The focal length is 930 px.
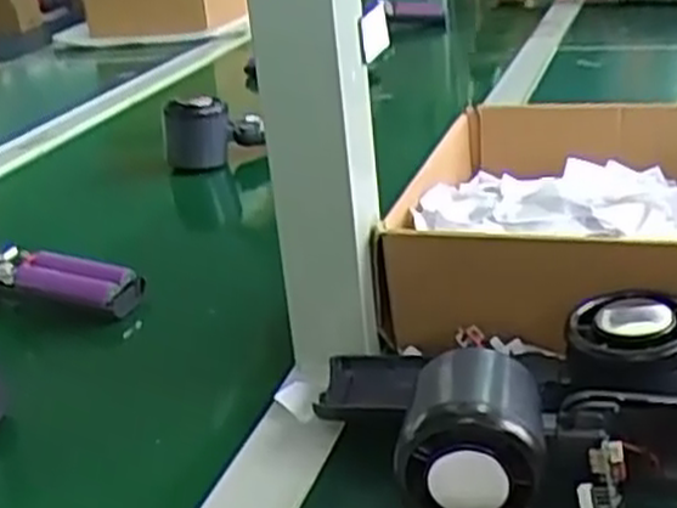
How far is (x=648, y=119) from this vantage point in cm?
58.2

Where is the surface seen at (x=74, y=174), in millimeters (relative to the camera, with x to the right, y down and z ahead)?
(-247, -75, 871)

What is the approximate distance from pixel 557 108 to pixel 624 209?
13.8cm

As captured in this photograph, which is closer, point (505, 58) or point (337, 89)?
point (337, 89)

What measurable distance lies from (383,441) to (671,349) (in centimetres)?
12.7

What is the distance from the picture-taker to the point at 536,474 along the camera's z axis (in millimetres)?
342

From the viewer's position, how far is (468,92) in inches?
58.27

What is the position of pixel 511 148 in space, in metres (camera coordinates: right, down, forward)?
(0.116, -0.071, 0.634)

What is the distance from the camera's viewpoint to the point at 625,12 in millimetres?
1225

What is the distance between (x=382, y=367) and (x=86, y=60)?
1070mm

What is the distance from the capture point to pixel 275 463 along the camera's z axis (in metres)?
0.41

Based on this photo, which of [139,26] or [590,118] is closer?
[590,118]

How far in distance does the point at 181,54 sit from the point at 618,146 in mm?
848

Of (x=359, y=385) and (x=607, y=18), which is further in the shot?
(x=607, y=18)

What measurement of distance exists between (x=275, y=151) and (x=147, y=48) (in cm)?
99.9

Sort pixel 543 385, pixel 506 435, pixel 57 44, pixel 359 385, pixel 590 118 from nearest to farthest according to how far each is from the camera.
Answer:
pixel 506 435
pixel 543 385
pixel 359 385
pixel 590 118
pixel 57 44

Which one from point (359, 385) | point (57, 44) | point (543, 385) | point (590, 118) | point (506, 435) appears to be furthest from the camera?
point (57, 44)

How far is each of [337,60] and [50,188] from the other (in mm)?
527

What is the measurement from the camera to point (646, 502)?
362 millimetres

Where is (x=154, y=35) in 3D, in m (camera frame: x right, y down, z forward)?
(-0.278, -0.330, 1.409)

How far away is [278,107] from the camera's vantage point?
42.7cm

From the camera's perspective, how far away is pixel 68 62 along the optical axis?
137.8 cm

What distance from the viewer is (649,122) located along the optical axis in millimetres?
583
